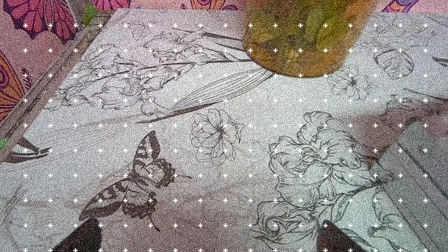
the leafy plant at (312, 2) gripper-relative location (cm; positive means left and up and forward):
-10.3, +7.8, +17.5
